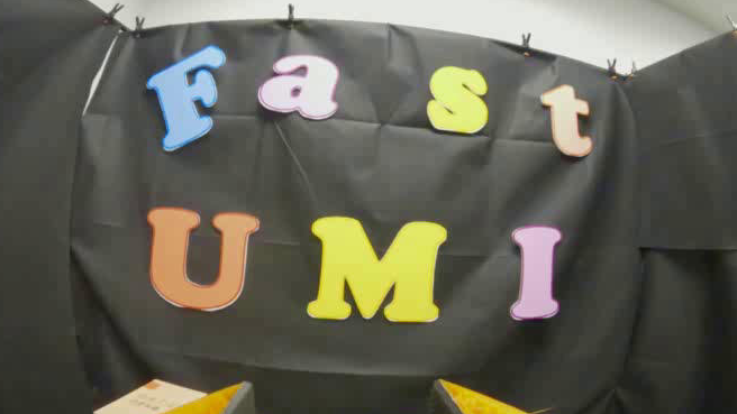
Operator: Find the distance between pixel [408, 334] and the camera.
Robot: 86.3 cm
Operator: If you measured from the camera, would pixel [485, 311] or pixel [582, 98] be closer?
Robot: pixel [485, 311]
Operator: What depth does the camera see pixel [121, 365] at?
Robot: 76.1 cm
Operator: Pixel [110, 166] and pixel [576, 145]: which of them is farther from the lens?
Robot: pixel [576, 145]
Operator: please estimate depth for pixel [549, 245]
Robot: 92.9 cm
